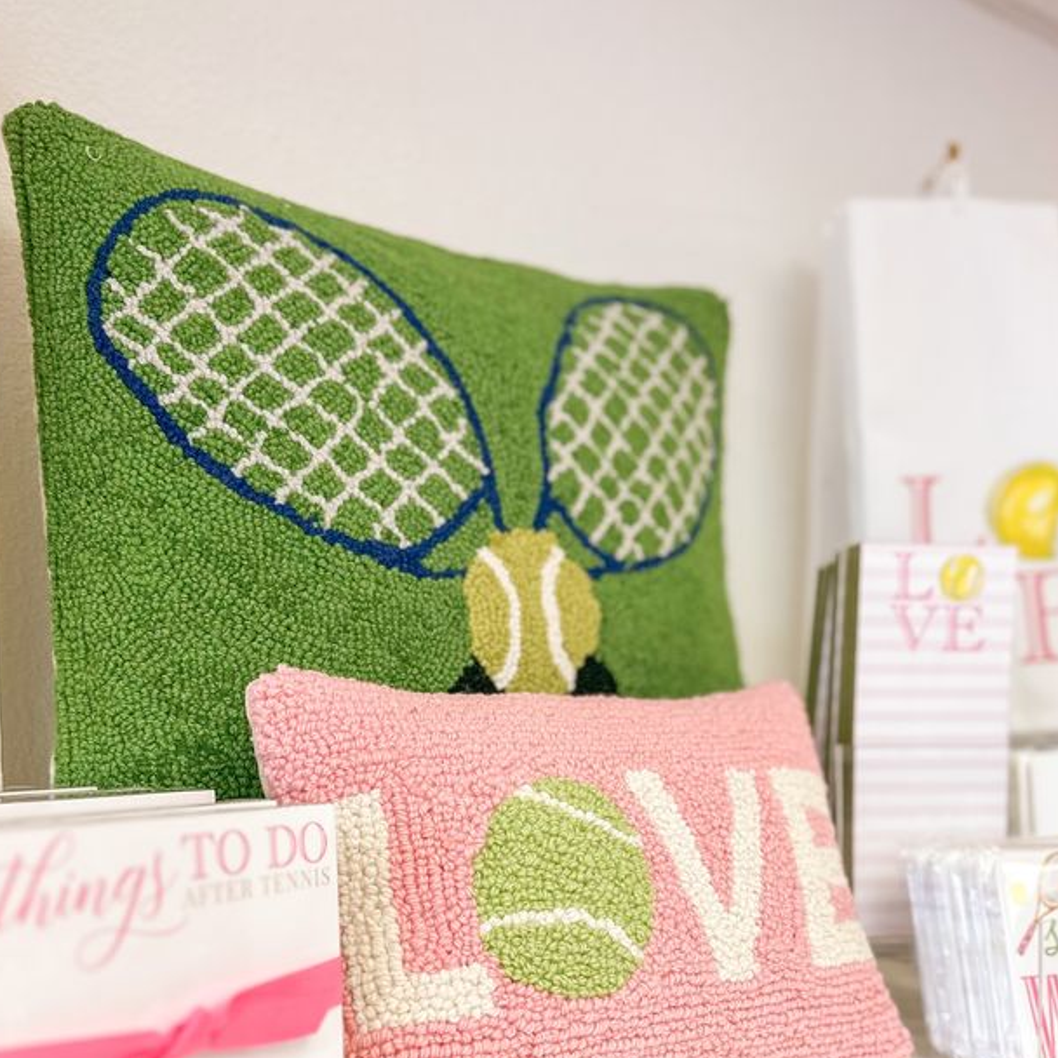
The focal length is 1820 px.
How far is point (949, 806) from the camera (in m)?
1.12
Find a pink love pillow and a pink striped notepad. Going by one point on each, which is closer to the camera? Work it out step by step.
Pink love pillow: at (571, 909), depth ~ 85.2 cm
Pink striped notepad: at (923, 712), depth ~ 111.6 cm
Depths: 85.2 < 111.6
Answer: pink love pillow
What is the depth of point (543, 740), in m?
0.88
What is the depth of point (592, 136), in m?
1.24
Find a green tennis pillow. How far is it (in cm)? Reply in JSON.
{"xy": [345, 465], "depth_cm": 94.2}
